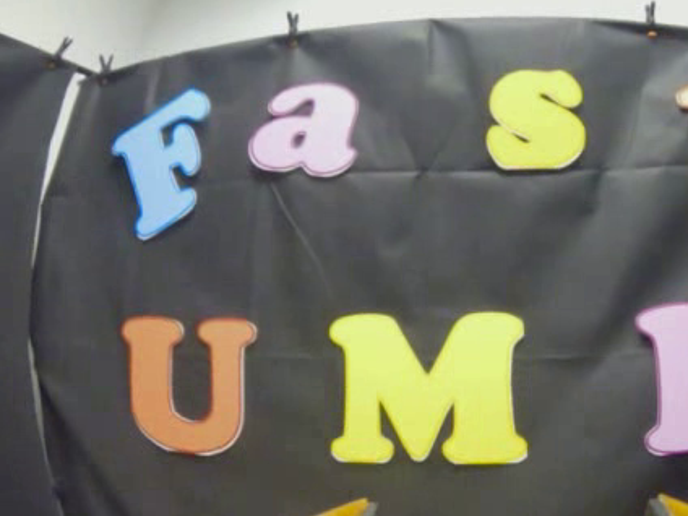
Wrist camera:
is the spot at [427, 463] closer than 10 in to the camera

no

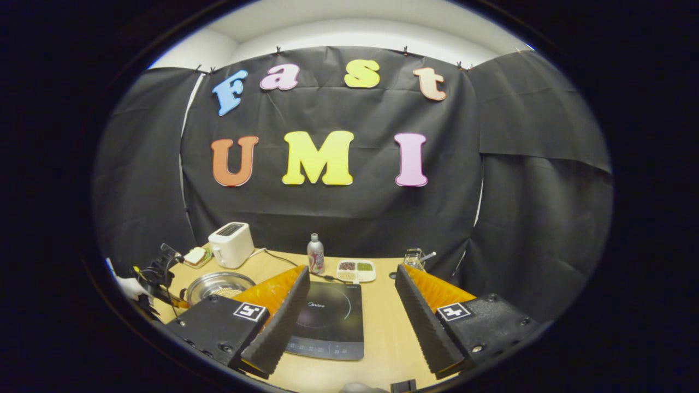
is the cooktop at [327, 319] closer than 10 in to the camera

no

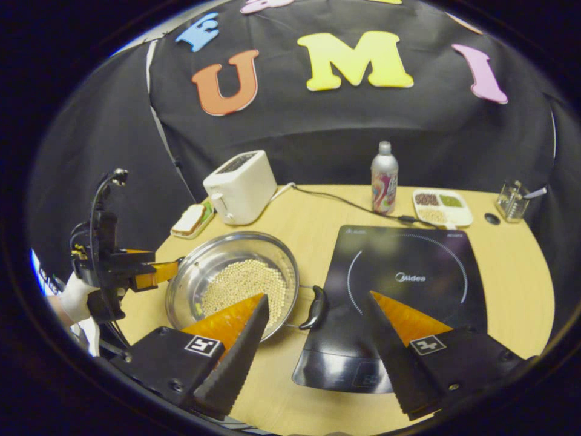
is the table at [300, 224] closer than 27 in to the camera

yes

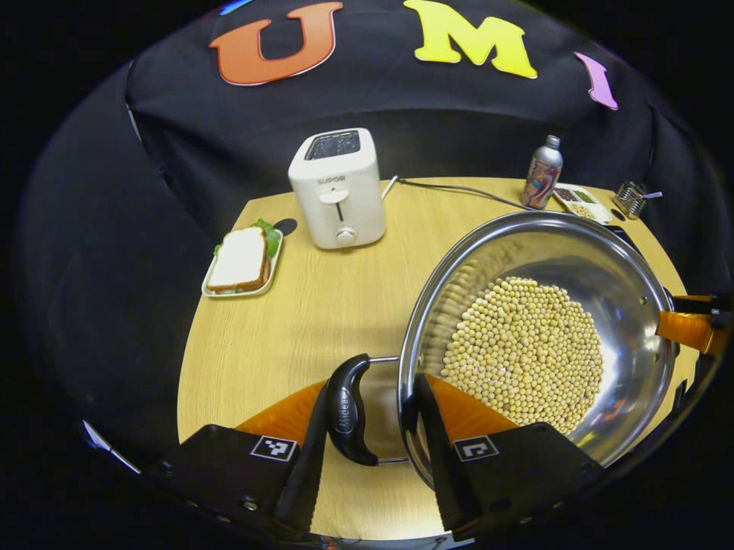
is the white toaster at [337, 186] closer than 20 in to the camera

yes

